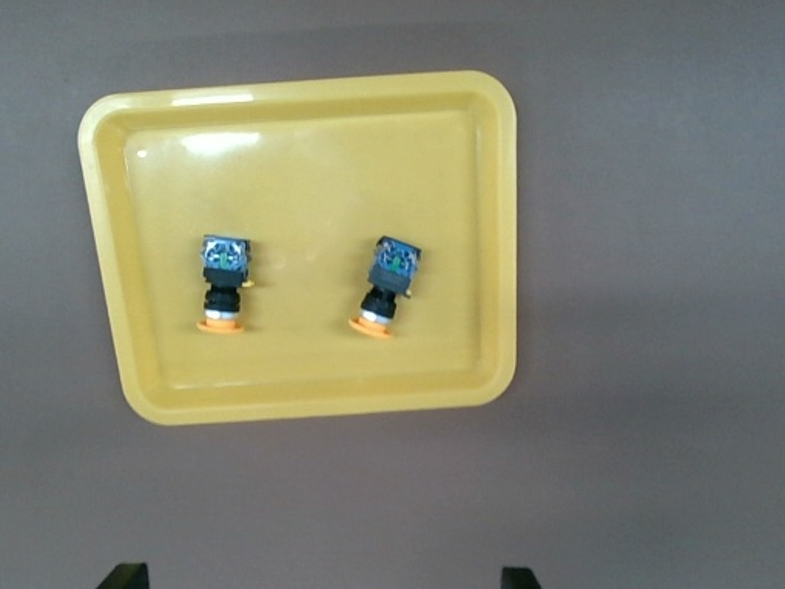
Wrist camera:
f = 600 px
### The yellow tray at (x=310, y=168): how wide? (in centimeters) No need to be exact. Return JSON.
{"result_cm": 33}

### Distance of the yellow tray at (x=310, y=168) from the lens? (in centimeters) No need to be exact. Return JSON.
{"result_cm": 49}

